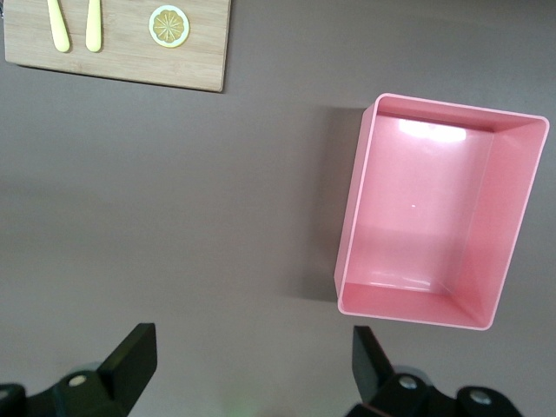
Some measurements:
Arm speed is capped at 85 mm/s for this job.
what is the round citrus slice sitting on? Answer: The citrus slice is on the light wooden board.
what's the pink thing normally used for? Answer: Holding or storing items
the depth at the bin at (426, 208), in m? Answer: approx. 0.574 m
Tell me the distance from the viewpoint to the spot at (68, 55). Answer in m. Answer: approx. 0.514 m
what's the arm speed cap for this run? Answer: 85 mm/s
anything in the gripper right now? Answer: No, the black jaws are open with nothing between them.
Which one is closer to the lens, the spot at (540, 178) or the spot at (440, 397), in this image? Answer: the spot at (440, 397)
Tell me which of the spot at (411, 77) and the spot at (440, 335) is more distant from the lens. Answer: the spot at (440, 335)
